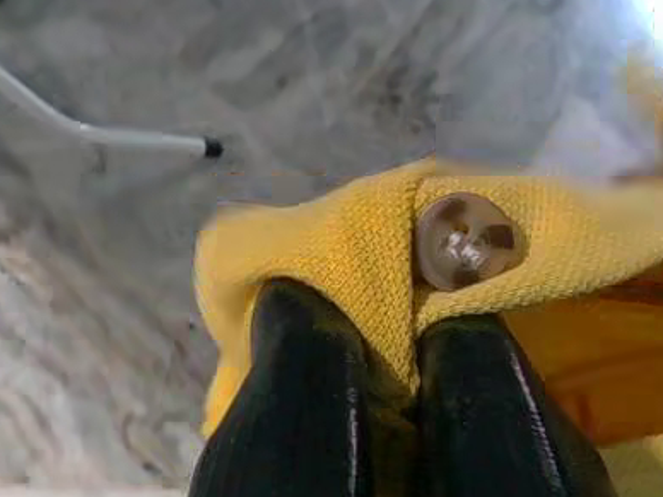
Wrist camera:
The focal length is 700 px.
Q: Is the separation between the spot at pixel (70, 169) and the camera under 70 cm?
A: No.
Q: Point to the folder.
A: The camera can't see the folder from here.
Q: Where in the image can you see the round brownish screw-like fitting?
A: (465, 239)
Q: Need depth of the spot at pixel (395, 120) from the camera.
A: About 112.6 cm.
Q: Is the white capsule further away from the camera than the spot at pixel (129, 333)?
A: The camera can't see the white capsule from here.
